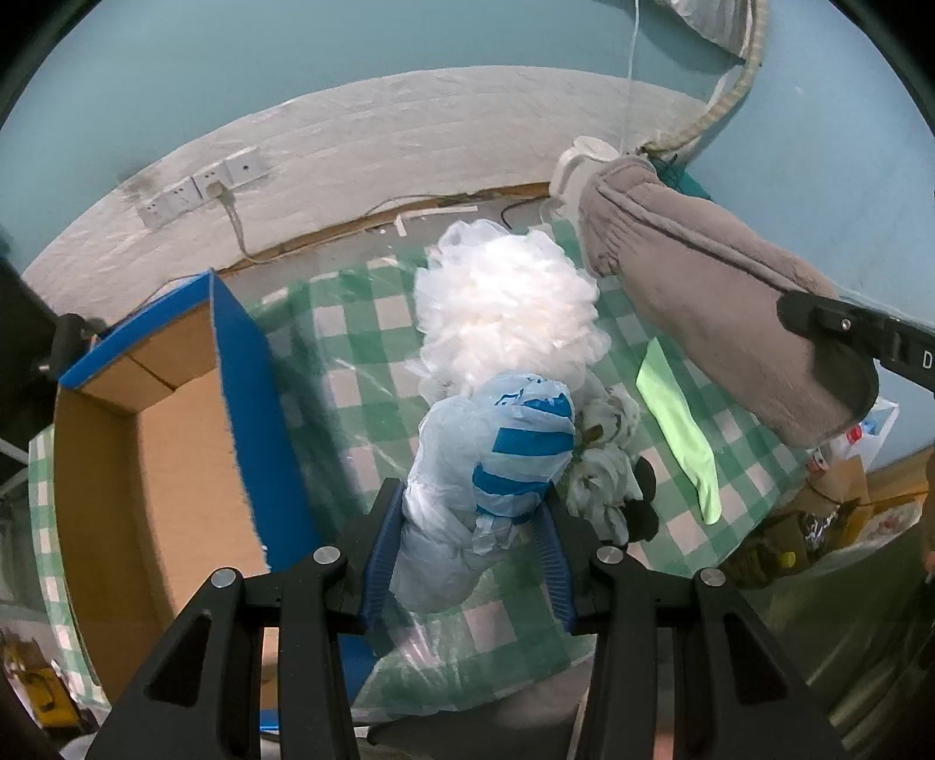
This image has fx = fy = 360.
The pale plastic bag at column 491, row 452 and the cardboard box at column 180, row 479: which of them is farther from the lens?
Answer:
Looks like the cardboard box.
